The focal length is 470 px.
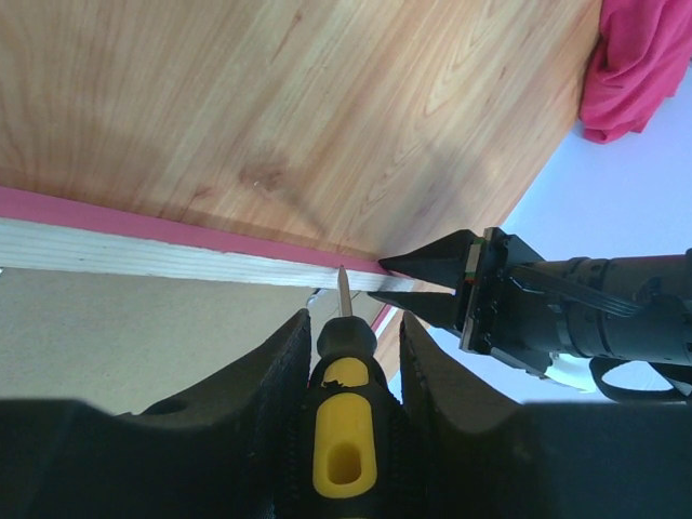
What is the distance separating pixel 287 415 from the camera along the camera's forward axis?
0.091 metres

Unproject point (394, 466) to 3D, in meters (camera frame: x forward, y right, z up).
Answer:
(0.085, 0.009, -0.038)

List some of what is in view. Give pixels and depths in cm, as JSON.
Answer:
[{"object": "yellow-and-black screwdriver", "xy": [345, 415], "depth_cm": 9.3}]

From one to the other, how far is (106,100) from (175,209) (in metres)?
0.052

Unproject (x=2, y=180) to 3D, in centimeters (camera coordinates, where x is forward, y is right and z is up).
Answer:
(13.5, -9.6, 2.2)

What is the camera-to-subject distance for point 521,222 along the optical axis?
59.5 cm

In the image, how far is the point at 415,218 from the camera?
36.2cm

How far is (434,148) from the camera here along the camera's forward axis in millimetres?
315

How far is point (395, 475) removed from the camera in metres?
0.083

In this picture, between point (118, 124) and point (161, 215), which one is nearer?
point (118, 124)

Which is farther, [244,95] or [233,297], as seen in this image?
[233,297]

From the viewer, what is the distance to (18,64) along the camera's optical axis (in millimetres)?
121

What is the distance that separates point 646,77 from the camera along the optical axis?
459 mm

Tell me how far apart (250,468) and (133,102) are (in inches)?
4.92

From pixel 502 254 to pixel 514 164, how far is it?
0.217 meters

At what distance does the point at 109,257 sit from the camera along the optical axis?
6.22 inches

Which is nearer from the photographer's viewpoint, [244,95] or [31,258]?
[31,258]

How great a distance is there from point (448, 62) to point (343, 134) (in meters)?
0.085
